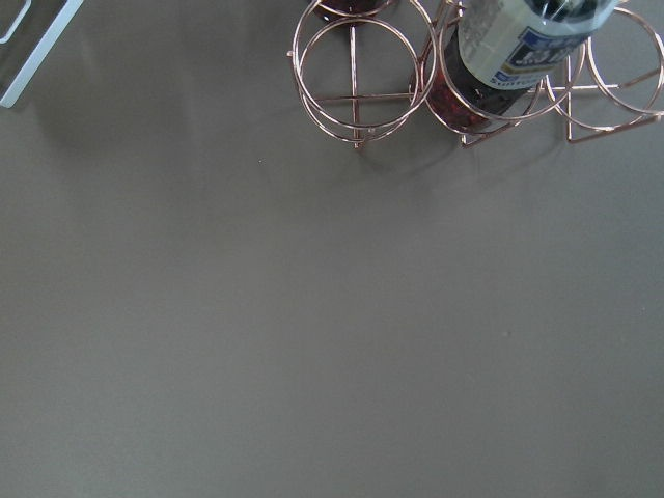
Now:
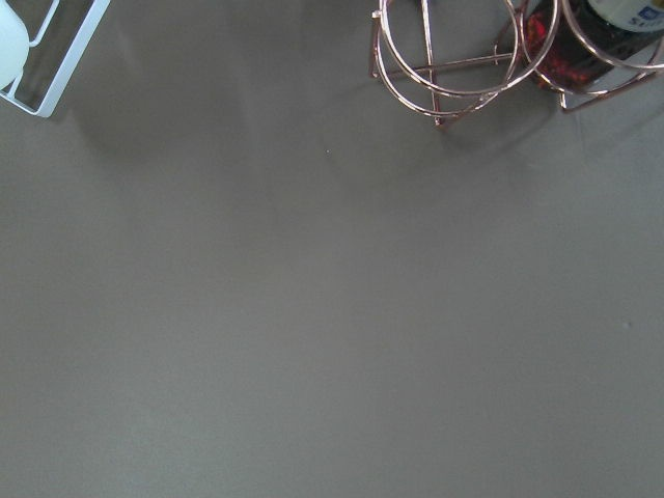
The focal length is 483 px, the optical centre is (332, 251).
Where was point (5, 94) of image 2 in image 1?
out of view
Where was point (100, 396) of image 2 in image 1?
[22, 347]
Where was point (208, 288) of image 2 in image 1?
[140, 270]
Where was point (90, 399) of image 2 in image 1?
[12, 349]
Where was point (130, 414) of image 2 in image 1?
[46, 368]
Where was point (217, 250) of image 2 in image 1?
[155, 239]
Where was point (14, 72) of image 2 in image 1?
out of view
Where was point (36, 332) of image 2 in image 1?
out of view
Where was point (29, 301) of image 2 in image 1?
out of view
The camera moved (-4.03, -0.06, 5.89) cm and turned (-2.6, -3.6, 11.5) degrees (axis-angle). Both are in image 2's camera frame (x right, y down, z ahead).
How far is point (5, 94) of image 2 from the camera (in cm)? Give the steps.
Same point in image 1: out of view, so can't triangulate
Depth ≈ 36.2 cm
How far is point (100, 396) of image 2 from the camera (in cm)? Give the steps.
Same point in image 1: (22, 347)
Lens distortion: small
Corrected for the turn = (22, 347) rotated by (2.6, 3.6, -11.5) degrees = (88, 376)
Disparity in y = 376 − 396 = -20 px
Pixels from centre = 376 − 251 = 125 px
Depth = (focal length × move down − pixels from centre × move ahead) / disparity = (483 × (-0.06) − 125 × 5.89) / (-20) = (-28.98 − 736.25) / (-20) = -765.23 / (-20) = 38.3 cm
